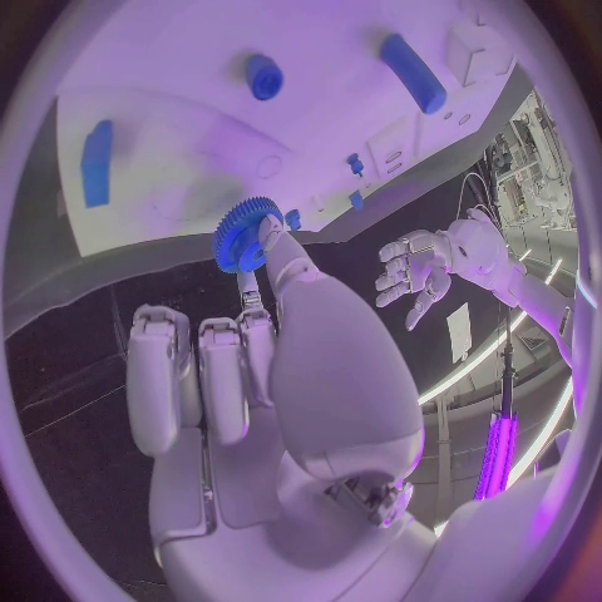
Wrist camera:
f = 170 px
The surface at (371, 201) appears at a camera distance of 34.8 centimetres.
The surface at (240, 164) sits 11.0 centimetres from the camera.
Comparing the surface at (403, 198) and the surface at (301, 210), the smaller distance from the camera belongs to the surface at (301, 210).
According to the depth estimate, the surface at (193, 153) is 7.8 centimetres from the camera.
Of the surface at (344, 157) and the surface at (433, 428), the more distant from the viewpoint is the surface at (433, 428).
